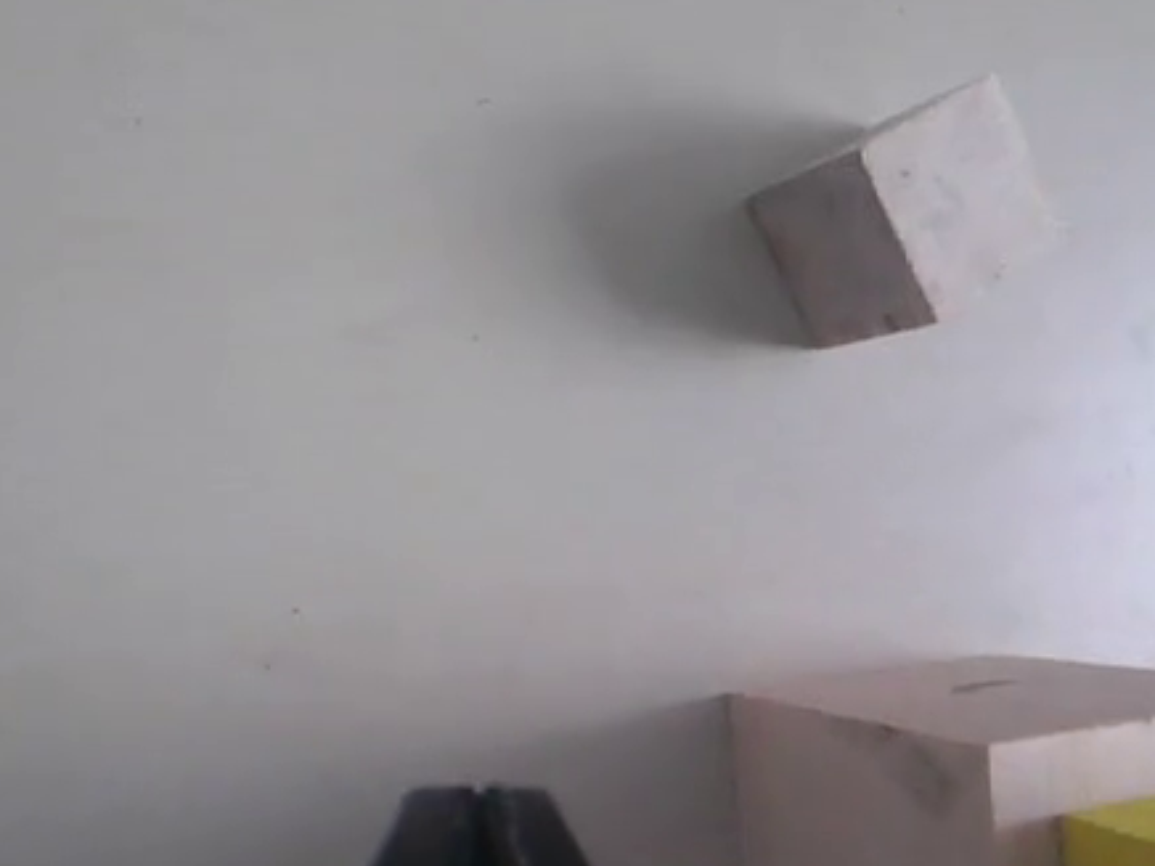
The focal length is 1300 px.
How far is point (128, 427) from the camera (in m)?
0.24
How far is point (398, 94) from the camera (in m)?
0.27
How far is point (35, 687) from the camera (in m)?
0.24
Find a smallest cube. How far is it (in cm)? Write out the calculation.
Position in the image: (909, 226)
Endpoints: (867, 135), (954, 310)
Apparent span = √((954 − 867)² + (310 − 135)²) = 195 px
Real span ≈ 3.9 cm
Distance from the camera = focal length × real span ÷ apparent span = 1300 × 3.9 ÷ 195 = 26.0 cm
